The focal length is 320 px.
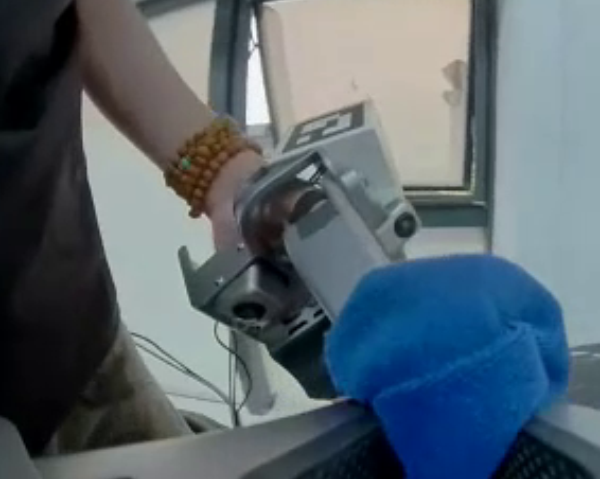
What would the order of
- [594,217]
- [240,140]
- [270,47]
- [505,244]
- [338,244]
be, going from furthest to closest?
[270,47] → [505,244] → [594,217] → [240,140] → [338,244]

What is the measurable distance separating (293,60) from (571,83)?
0.997 m

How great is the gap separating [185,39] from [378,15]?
0.754 m

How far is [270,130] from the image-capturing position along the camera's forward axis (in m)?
1.314

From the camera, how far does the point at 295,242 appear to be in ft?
0.471

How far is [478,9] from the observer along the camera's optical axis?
30.92 inches

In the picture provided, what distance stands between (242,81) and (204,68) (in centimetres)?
16.2

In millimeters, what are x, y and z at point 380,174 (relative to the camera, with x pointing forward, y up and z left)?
(187, 39, -46)

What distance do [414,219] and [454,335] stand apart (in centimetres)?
14.0

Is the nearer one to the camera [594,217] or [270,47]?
[594,217]

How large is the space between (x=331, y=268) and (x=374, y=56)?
119.0cm

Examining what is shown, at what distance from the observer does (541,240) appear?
2.000 feet

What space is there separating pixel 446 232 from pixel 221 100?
0.900m

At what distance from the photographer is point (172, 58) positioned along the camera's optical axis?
1.281 metres

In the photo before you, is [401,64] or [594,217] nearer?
[594,217]

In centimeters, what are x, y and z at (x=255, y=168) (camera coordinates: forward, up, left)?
(23.5, 4.9, 3.2)

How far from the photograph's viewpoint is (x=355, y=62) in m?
1.115

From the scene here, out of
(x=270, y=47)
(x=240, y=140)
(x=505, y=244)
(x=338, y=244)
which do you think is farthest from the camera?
(x=270, y=47)

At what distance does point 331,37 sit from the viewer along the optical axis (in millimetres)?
1116

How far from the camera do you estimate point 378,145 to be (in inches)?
6.82

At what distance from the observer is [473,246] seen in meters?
0.952

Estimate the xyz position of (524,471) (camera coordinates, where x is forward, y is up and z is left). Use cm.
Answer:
(5.9, -6.5, -5.2)

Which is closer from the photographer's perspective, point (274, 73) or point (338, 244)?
point (338, 244)
